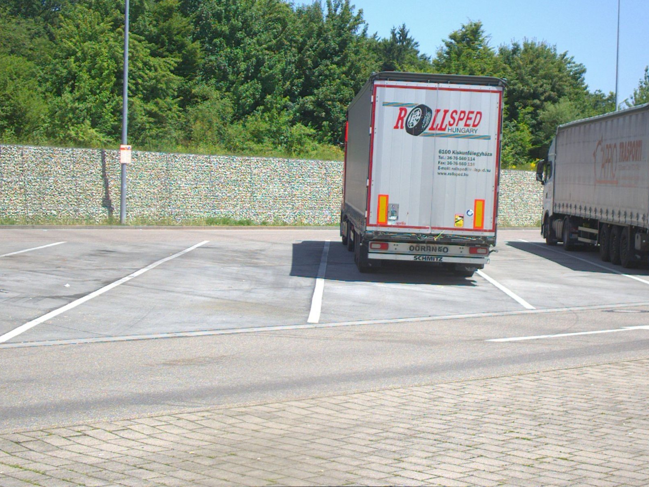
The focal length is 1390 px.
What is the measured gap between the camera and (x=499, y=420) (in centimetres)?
944

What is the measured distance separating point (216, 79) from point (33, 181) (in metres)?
12.5

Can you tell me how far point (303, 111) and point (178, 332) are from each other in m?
41.7

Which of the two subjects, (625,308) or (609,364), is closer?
(609,364)

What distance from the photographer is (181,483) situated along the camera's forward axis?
279 inches

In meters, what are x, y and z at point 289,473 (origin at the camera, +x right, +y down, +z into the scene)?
(-0.19, 1.22, 7.43)

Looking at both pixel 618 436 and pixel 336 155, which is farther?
pixel 336 155

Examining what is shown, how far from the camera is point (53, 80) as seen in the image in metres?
52.6

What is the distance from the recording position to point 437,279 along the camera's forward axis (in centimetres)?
2807

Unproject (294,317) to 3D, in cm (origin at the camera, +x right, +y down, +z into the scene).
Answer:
(-42, 103, 1955)

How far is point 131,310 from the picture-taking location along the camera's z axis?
19643mm

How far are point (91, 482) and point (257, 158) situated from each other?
46.3 meters

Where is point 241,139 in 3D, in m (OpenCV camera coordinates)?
(-3.31, -4.14, 55.70)

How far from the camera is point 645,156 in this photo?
33926 millimetres

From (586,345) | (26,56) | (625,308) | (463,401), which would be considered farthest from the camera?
(26,56)

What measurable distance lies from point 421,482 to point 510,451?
3.71ft

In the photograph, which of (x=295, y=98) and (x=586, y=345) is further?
(x=295, y=98)

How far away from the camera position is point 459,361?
14038 millimetres

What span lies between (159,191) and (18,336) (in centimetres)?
3358

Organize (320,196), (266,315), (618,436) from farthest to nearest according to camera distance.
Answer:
(320,196) → (266,315) → (618,436)

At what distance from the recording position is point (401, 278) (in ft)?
89.9

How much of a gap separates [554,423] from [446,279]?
18.8 m

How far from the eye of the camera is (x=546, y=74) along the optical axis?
71.0 m
